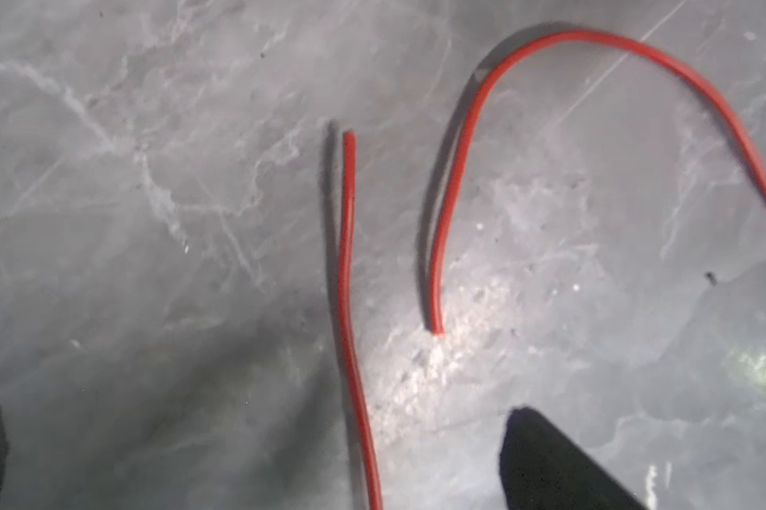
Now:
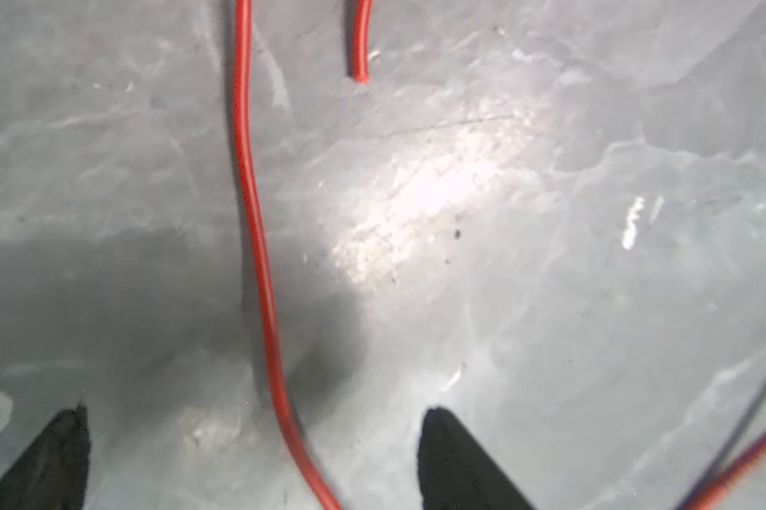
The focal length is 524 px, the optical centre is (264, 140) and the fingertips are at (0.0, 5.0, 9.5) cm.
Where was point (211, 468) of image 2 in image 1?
out of view
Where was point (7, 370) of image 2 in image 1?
out of view
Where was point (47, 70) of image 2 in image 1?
[161, 401]
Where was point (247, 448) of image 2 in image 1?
out of view
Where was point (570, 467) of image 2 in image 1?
out of view
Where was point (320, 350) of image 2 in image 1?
out of view
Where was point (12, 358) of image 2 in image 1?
out of view
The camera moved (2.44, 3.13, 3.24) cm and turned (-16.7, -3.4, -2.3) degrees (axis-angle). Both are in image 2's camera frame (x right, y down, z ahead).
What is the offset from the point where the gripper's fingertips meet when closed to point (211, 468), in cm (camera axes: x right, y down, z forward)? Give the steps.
Match in image 1: out of view, so can't triangulate
Depth by eye ≈ 11.3 cm
Right of the camera ≈ -1.1 cm
Down from the camera ≈ 6.6 cm
From the fingertips = (right, down, depth) - fingertips = (-1.1, 6.6, 11.3) - (0.0, 5.0, 9.5) = (-1.1, 1.6, 1.8) cm
Would the fingertips close on that exact spot? no
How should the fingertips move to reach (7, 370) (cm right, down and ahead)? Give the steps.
Match in image 1: out of view, so can't triangulate
Depth by eye ≈ 10.6 cm
Right of the camera ≈ -5.2 cm
Down from the camera ≈ 4.4 cm
From the fingertips = (right, down, depth) - fingertips = (-5.2, 4.4, 10.6) - (0.0, 5.0, 9.5) = (-5.2, -0.6, 1.1) cm
Would the fingertips close on that exact spot? no
